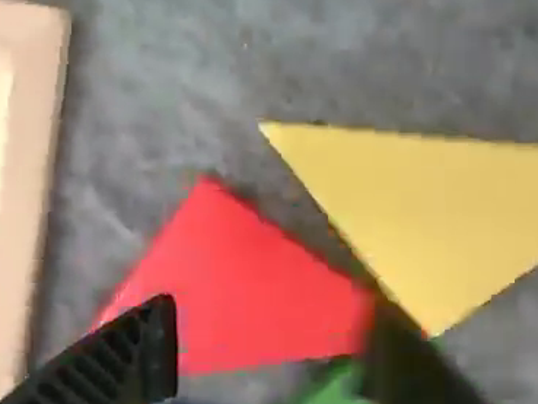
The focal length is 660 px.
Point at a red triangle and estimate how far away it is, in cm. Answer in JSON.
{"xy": [241, 279], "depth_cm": 16.0}
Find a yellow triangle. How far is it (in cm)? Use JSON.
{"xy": [446, 215], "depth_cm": 15.0}
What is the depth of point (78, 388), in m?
0.10
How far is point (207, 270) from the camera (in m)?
0.16
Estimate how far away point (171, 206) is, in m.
0.17
